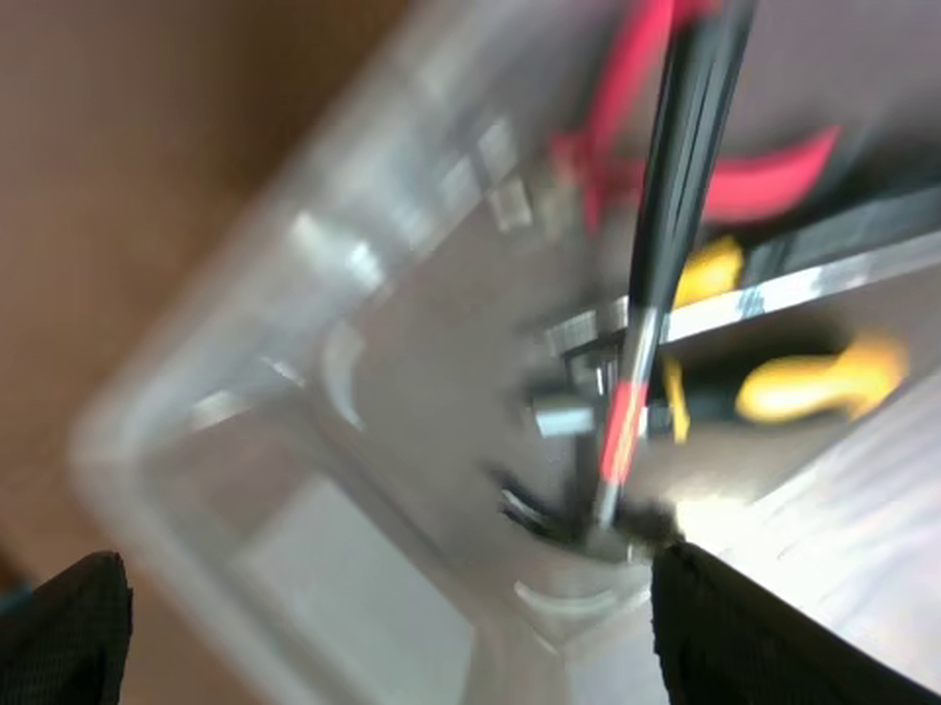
* **fingertip-to-container at (300, 427) distance (centimetres):** 16.9
